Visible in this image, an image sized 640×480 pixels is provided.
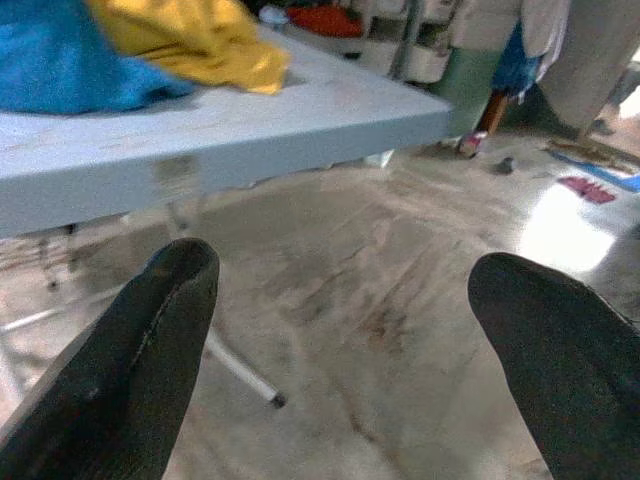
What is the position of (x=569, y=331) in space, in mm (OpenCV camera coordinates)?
(42, 15, 69)

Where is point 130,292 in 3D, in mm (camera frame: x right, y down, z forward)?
(-34, 9, 72)

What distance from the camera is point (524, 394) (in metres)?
0.080

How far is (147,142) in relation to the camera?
1.058ft

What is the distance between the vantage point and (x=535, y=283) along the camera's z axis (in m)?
0.080

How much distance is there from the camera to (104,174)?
298mm

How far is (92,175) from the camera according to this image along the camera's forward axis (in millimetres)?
294

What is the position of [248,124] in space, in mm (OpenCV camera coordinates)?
(-69, -108, 380)

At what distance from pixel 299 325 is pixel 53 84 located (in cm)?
85.1

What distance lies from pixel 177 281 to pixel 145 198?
0.908ft

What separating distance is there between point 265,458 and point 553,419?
0.863 m

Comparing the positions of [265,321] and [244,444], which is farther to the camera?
[265,321]

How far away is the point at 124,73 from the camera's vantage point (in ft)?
1.151

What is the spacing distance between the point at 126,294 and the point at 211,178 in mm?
296

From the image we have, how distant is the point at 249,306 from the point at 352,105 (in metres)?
0.758

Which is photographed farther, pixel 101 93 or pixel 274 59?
pixel 274 59

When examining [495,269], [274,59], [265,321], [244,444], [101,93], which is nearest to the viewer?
[495,269]

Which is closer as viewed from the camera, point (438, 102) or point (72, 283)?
point (438, 102)

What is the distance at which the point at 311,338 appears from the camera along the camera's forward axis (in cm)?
105.5

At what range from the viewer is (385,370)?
1012 mm

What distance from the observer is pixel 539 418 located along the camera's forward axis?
2.98 inches

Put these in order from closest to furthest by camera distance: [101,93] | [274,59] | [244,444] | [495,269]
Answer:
[495,269], [101,93], [274,59], [244,444]

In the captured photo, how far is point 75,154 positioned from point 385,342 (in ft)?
3.025
